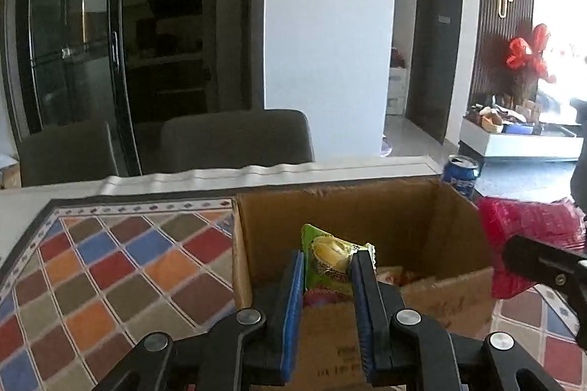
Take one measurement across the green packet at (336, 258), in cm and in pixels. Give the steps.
Actual span: about 2.2 cm
Edge pixels: (330, 289), (340, 239)
Apparent span = sqrt((340 - 330)^2 + (289 - 239)^2) = 51 px
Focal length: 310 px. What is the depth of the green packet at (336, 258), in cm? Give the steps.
Depth = focal length * actual span / apparent span = 310 * 2.2 / 51 = 13.4 cm
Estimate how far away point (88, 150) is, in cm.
66.0
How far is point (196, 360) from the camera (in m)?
0.063
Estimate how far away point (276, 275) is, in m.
0.345
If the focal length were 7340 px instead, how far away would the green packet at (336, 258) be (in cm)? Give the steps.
Depth = focal length * actual span / apparent span = 7340 * 2.2 / 51 = 316.6 cm
